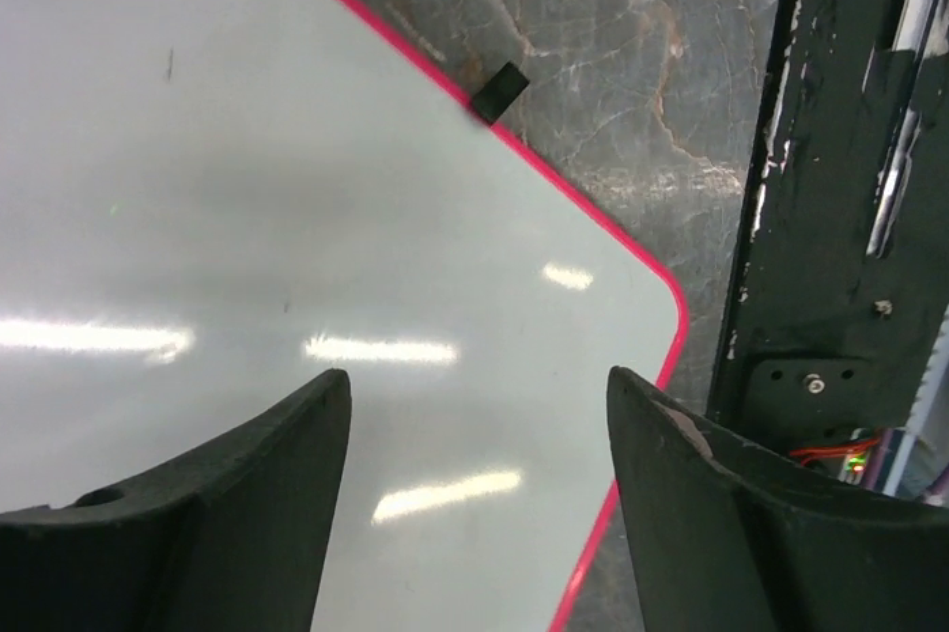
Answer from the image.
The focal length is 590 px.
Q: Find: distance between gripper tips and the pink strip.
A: About 159 millimeters.
